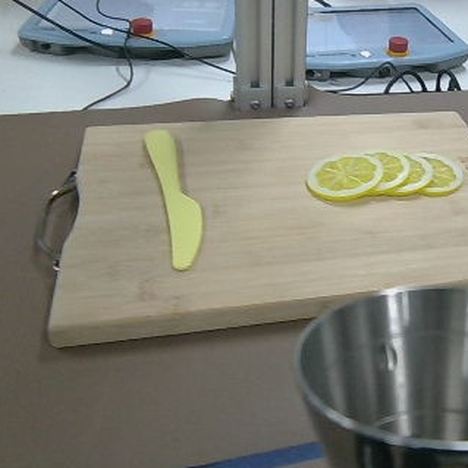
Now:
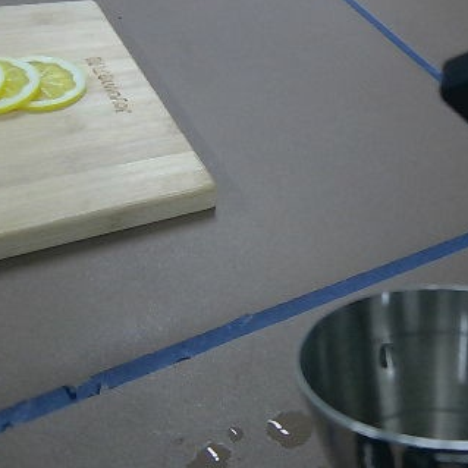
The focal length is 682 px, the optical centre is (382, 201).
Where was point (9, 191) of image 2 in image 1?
[421, 254]
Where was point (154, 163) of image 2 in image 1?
out of view
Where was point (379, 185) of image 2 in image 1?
out of view
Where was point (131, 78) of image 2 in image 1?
out of view
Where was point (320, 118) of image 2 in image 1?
out of view
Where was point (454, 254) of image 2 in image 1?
out of view
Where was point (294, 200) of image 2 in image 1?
out of view
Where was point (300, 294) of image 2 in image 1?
out of view
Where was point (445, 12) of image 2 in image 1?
out of view
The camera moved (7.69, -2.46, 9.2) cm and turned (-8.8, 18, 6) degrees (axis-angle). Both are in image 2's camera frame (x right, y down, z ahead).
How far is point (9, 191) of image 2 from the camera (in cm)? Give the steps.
Same point in image 1: (421, 254)
Lens distortion: small
With the camera's turn undone = (421, 254) rotated by (8.8, -18, -6) degrees = (203, 155)
Disparity in x = 203 - 9 = 194 px
Pixels from centre = 203 - 382 = -179 px
Depth = (focal length * move right - pixels from centre * move ahead) / disparity = (682 * 7.69 - (-179) * 9.2) / 194 = (5244.58 - (-1646.8)) / 194 = 6891.38 / 194 = 35.5 cm
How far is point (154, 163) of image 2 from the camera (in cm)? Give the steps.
Same point in image 1: out of view, so can't triangulate
Depth by eye: about 39.5 cm
